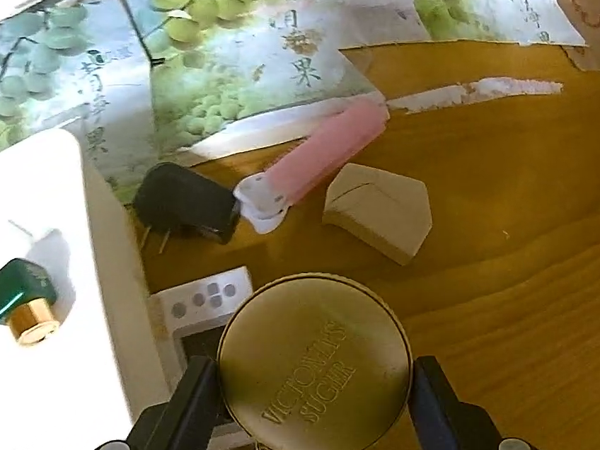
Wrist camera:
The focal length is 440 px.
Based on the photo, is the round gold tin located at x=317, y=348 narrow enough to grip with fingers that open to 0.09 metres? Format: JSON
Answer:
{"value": true}
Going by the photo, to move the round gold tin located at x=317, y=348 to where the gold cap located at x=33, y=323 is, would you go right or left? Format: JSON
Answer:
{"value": "left"}
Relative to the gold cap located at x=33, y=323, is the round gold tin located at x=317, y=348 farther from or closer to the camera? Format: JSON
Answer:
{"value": "closer"}
